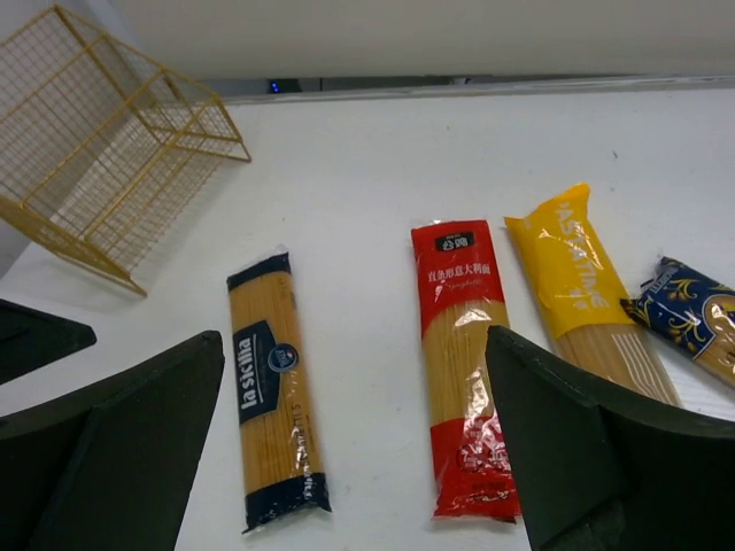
Pixel 369,270 sits 518 mm from the camera.
Between pixel 292,133 and pixel 520,370, the object deeper in the scene is pixel 292,133.
Pixel 465,220 is at a depth of 486 mm.
The estimated depth of pixel 573,464 from the camera is 86 mm.
